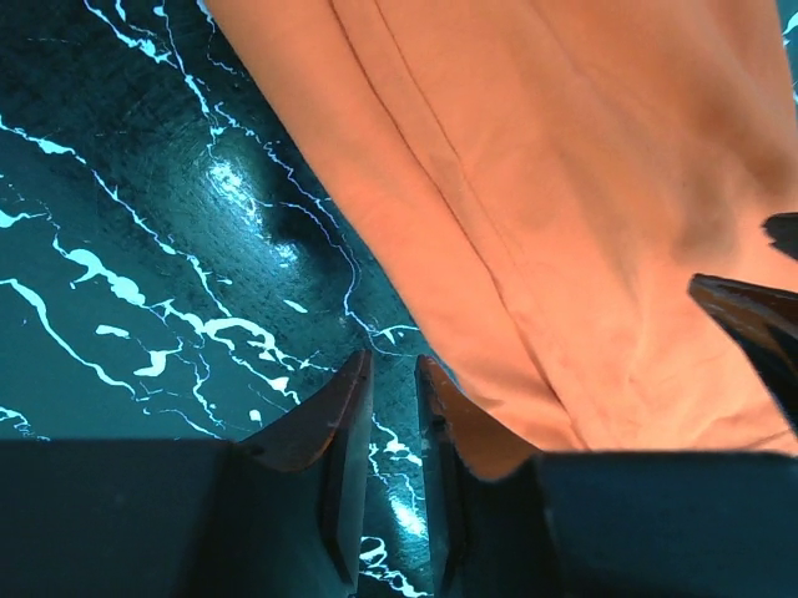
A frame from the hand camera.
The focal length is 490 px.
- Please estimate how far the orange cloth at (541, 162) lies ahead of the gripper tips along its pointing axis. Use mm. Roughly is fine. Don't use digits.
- Sixty-four millimetres.
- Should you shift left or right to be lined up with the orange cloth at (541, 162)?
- Right.
